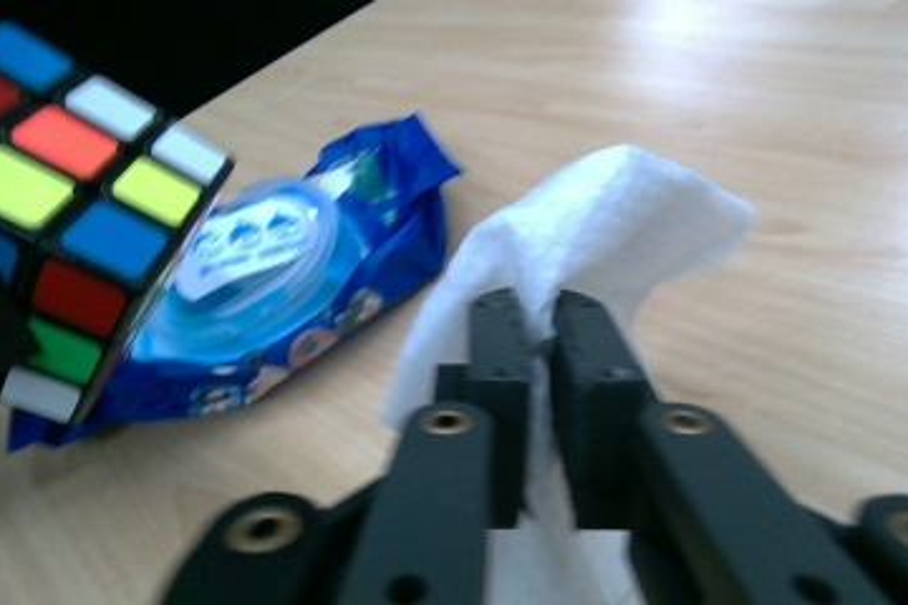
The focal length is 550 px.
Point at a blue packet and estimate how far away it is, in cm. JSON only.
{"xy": [324, 245], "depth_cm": 25.0}
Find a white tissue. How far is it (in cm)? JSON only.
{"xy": [576, 243], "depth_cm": 11.4}
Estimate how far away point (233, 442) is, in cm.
21.5
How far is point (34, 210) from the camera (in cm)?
10.3
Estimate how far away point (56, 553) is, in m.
0.198
